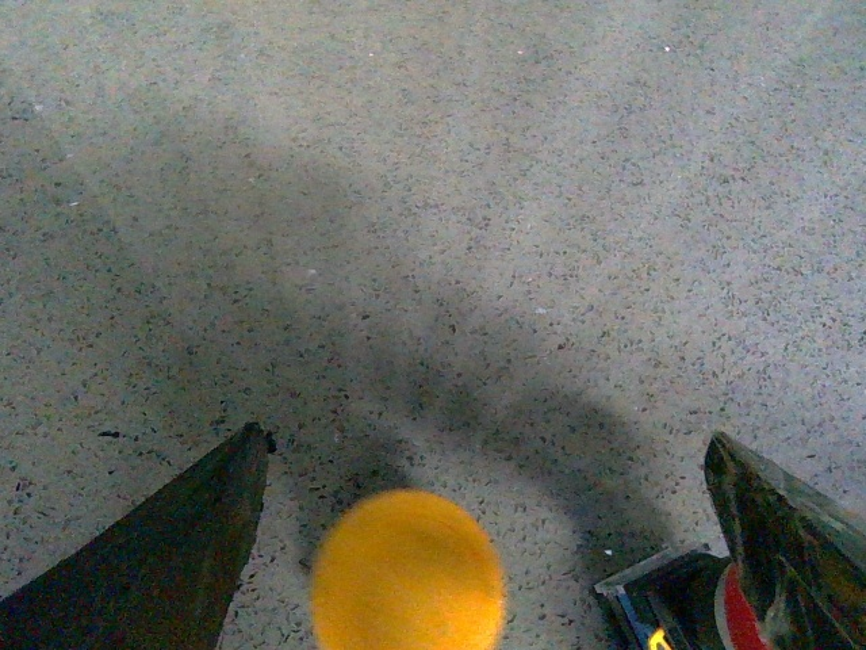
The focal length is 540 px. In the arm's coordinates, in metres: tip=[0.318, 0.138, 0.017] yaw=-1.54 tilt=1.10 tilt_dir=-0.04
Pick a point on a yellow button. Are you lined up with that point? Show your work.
Yellow button: pixel (407, 569)
Going straight down, the gripper lands at: (417, 540)
Error right in the image ≈ -0.012 m
Error up in the image ≈ -0.021 m
Image right, in the arm's axes = (cos(yaw), sin(yaw)) = (cos(-1.54), sin(-1.54)) = (0.031, -1.000)
Image up, in the arm's axes = (-sin(yaw), cos(yaw)) = (1.000, 0.031)
Move = error right × image right + error up × image up = -0.012 × (0.031, -1.000) + (-0.021) × (1.000, 0.031) = (-0.021, 0.011) m
Goal = tip + move = (0.318, 0.138) + (-0.021, 0.011) = (0.297, 0.149) m
Length of the move = √((-0.021)² + 0.011²) = 0.024 m
Lined up (within 0.02 m)? 0.024 ≥ 0.02, so no
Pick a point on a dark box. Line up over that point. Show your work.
Dark box: pixel (671, 603)
Going straight down, the gripper lands at: (417, 540)
Error right in the image ≈ 0.062 m
Error up in the image ≈ -0.021 m
Image right, in the arm's axes = (cos(yaw), sin(yaw)) = (cos(-1.54), sin(-1.54)) = (0.031, -1.000)
Image up, in the arm's axes = (-sin(yaw), cos(yaw)) = (1.000, 0.031)
Move = error right × image right + error up × image up = 0.062 × (0.031, -1.000) + (-0.021) × (1.000, 0.031) = (-0.019, -0.063) m
Goal = tip + move = (0.318, 0.138) + (-0.019, -0.063) = (0.299, 0.075) m
Length of the move = √((-0.019)² + (-0.063)²) = 0.066 m
Lined up already (within 0.02 m)? 0.066 ≥ 0.02, so no
